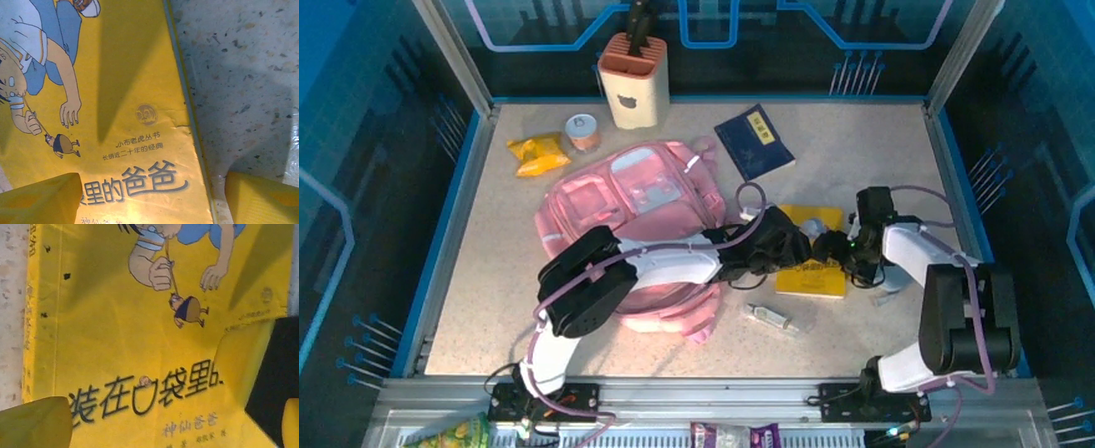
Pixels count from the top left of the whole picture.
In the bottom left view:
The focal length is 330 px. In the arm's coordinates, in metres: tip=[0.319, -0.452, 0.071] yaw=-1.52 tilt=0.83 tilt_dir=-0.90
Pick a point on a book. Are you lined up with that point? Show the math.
Book: pixel (156, 298)
Spot straight below the gripper: (103, 383)
Gap right in the image: about 0.025 m
Gap up in the image: about 0.032 m
Image right, in the arm's axes = (cos(yaw), sin(yaw)) = (cos(-1.52), sin(-1.52)) = (0.051, -0.999)
Image up, in the arm's axes = (-sin(yaw), cos(yaw)) = (0.999, 0.051)
Move = gap right * image right + gap up * image up = 0.025 * (0.051, -0.999) + 0.032 * (0.999, 0.051) = (0.033, -0.023) m
Target = tip + move = (0.319, -0.452) + (0.033, -0.023) = (0.352, -0.475) m
Length of the move = sqrt(0.033^2 + (-0.023)^2) = 0.040 m
Lined up (within 0.02 m)? 0.040 >= 0.02, so no
